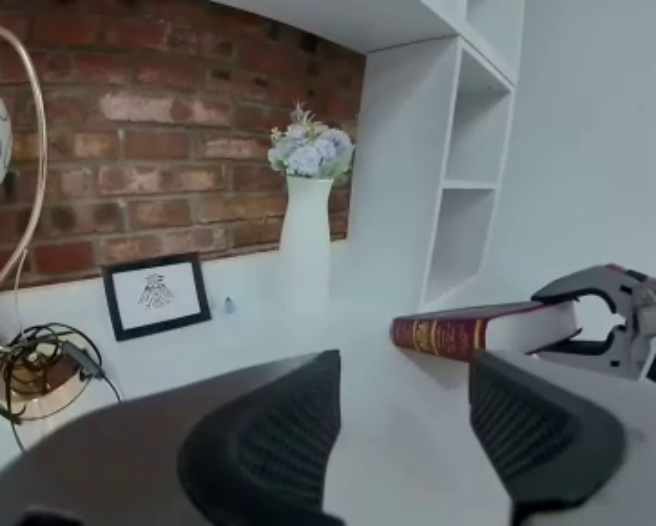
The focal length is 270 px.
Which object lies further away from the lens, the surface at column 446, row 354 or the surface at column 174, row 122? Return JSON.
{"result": "surface at column 174, row 122"}
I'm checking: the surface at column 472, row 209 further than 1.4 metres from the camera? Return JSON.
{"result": false}
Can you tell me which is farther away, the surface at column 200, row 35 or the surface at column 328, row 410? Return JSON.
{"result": "surface at column 200, row 35"}
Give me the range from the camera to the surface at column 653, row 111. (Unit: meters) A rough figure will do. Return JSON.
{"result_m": 0.35}
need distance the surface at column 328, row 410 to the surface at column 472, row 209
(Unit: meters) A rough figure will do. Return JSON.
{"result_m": 0.68}
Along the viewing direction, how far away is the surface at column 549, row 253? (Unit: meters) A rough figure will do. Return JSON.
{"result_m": 0.73}
